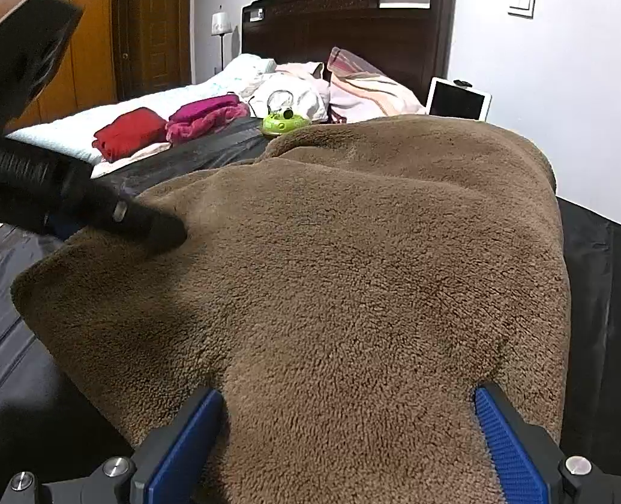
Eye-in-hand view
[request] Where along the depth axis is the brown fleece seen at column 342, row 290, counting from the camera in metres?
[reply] Maybe 0.13 m.
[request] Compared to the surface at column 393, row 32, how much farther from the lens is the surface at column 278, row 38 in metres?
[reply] By about 0.67 m.
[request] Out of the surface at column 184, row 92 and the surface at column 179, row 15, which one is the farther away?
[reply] The more distant is the surface at column 179, row 15.
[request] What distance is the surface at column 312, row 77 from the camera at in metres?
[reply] Estimated at 1.57 m.
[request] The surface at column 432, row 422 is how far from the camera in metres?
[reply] Around 0.09 m.
